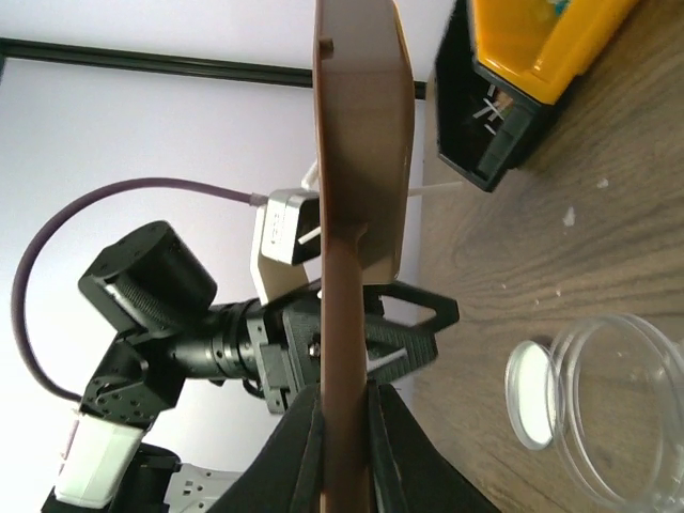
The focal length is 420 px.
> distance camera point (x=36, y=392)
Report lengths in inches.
31.2 inches.
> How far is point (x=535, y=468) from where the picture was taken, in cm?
34.1 centimeters.
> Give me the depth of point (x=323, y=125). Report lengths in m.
0.097 meters.
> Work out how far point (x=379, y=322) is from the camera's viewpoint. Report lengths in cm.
22.3 centimeters.
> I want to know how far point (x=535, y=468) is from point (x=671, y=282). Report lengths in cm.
20.0 centimeters.
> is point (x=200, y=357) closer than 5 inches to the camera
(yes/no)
No.
